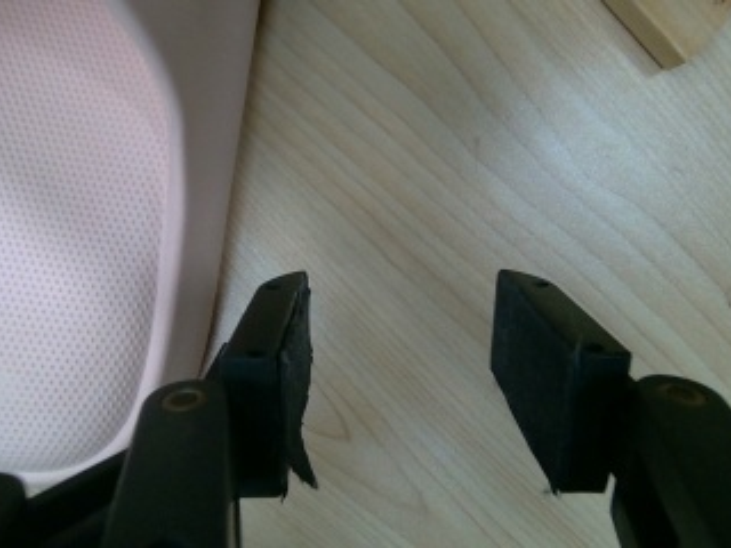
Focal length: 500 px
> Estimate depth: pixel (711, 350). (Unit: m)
From where the picture was taken, pixel (711, 350) is about 0.177 m away.
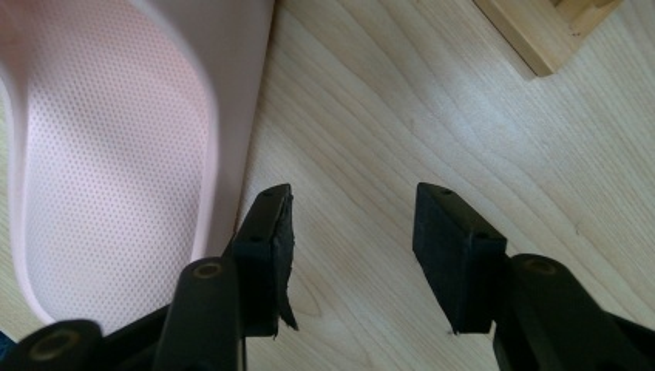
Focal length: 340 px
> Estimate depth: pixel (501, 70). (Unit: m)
From where the picture was taken, pixel (501, 70) is about 0.164 m away.
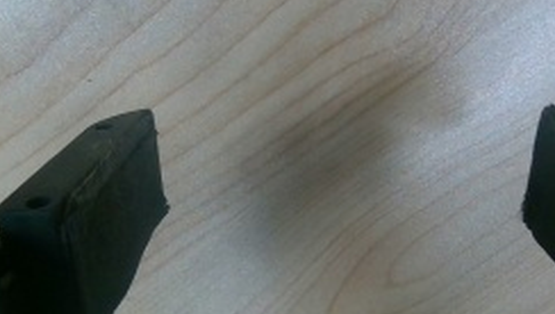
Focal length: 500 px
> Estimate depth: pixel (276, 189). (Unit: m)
From where the picture was taken, pixel (276, 189) is about 0.141 m away.
